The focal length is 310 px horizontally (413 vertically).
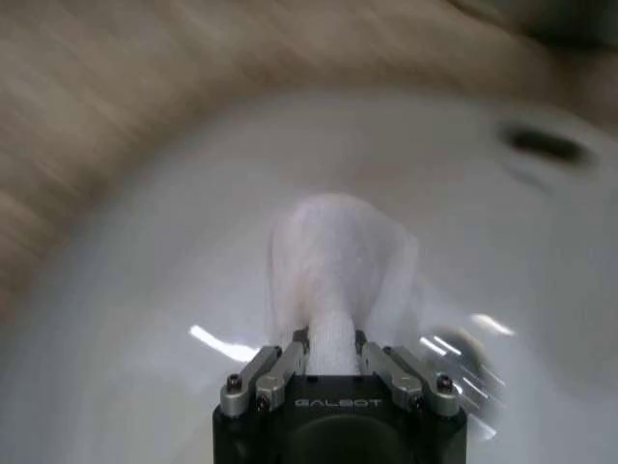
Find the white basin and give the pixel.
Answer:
(144, 337)

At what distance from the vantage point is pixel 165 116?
18.2 centimetres

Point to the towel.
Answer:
(338,260)
